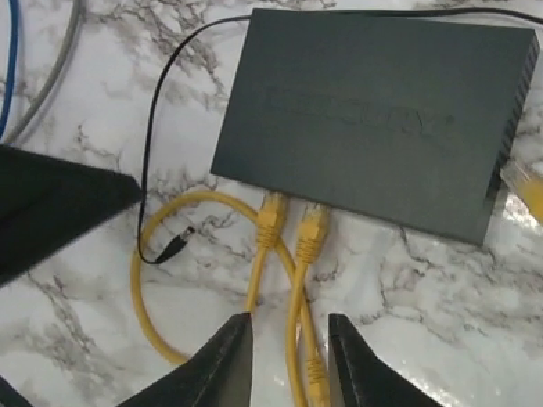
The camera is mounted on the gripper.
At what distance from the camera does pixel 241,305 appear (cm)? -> About 33.3 cm.
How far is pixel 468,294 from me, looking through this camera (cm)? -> About 26.0 cm.
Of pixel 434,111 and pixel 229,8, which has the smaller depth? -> Pixel 434,111.
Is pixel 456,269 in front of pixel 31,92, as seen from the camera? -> Yes.
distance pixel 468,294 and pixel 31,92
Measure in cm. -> About 39.2 cm.
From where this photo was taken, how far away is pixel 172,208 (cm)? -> About 37.1 cm.
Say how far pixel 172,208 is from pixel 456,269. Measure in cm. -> About 19.2 cm.
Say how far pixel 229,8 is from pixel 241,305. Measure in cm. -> About 19.2 cm.
